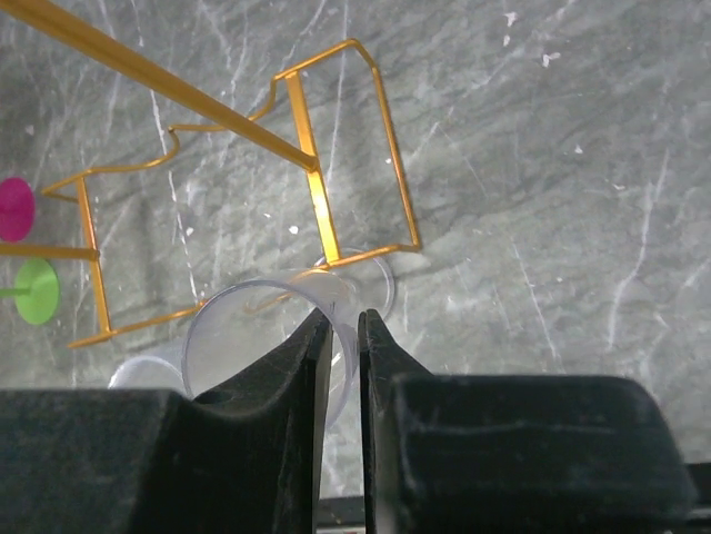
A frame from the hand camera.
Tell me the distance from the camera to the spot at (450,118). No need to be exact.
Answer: 32 centimetres
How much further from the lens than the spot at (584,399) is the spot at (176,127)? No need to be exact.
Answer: 38 centimetres
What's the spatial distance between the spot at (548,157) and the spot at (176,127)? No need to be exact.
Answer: 33 centimetres
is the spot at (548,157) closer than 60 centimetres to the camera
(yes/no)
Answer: yes
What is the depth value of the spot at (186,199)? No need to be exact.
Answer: 41 centimetres
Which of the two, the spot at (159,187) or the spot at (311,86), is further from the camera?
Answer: the spot at (159,187)
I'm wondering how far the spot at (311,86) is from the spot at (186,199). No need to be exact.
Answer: 16 centimetres
